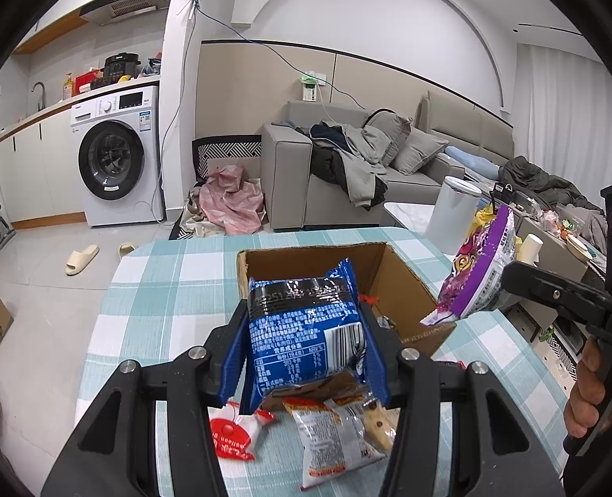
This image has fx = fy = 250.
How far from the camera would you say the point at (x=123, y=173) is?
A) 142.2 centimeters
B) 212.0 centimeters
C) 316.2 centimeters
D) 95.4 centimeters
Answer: A
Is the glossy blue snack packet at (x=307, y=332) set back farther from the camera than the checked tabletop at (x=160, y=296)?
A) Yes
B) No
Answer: B
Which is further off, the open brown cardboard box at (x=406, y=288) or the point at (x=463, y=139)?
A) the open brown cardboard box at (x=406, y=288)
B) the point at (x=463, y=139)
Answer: B
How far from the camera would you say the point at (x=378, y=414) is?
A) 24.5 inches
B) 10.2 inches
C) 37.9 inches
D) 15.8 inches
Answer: B
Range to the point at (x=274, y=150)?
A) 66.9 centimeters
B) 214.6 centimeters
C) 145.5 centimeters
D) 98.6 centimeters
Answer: C
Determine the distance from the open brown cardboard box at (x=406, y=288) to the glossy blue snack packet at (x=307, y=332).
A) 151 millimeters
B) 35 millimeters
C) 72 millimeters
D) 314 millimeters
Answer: D
